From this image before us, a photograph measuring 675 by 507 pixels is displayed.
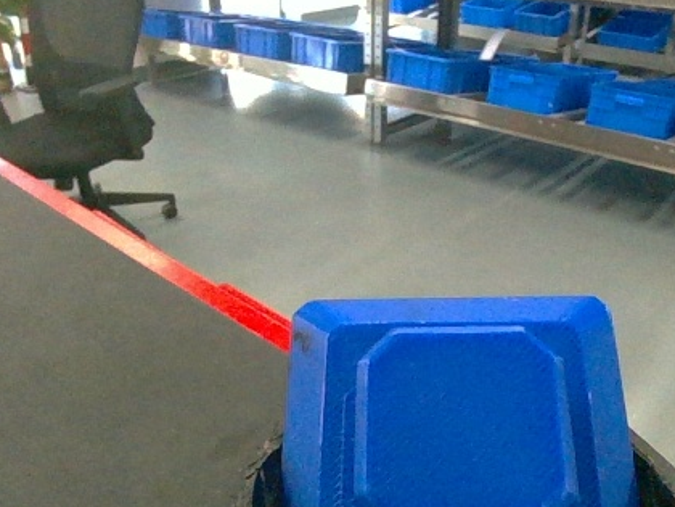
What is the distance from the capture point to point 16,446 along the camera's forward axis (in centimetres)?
49.8

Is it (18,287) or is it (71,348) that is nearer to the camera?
(71,348)

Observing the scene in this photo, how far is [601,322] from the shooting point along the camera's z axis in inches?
3.26

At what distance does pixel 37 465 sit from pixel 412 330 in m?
0.479

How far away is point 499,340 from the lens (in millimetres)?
80

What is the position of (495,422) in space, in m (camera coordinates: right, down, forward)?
(0.018, 0.020, 0.073)

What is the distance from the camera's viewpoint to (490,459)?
71 mm

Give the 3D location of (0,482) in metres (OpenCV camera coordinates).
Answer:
(-0.238, 0.163, 0.466)

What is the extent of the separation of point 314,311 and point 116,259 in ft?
2.337

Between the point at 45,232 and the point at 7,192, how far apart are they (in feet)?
0.521

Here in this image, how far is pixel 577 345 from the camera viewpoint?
3.16 inches

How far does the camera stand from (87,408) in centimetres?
53.4

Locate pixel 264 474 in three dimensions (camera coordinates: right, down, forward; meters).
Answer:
(-0.009, 0.026, 0.076)

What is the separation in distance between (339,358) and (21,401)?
1.777 feet

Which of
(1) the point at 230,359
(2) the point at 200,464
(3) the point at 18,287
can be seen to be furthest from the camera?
(3) the point at 18,287

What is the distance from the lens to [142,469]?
471mm

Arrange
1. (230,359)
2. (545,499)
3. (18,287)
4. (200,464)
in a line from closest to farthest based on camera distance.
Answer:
(545,499) → (200,464) → (230,359) → (18,287)

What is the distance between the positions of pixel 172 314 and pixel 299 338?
586 mm

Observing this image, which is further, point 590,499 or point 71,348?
point 71,348

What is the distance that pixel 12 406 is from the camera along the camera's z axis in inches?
21.26

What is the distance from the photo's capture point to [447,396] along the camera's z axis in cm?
7.5

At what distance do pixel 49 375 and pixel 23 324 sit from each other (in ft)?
0.325

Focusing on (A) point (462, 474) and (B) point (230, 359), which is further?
(B) point (230, 359)
